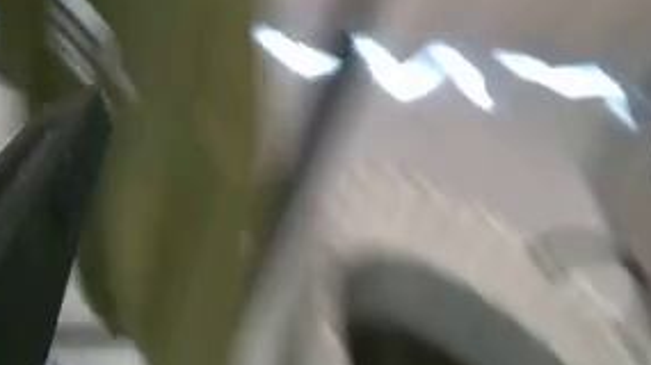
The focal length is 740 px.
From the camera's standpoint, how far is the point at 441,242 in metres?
0.957

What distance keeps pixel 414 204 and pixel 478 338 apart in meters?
0.241

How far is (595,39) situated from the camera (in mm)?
1596

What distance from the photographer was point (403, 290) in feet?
3.407

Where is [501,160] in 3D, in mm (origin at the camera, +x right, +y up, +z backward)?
(381, 49, -1594)

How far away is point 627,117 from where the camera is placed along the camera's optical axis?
1767 mm

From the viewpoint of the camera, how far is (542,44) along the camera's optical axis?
1.594 metres

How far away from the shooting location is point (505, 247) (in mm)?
902

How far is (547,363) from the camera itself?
98.9 cm

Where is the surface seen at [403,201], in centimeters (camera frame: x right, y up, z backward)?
(10.0, -2.4, -95.0)

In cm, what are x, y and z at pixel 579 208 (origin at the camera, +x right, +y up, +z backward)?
(54.6, -5.5, -158.5)

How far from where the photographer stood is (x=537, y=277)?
896 mm

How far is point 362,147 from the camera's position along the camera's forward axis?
1517 millimetres
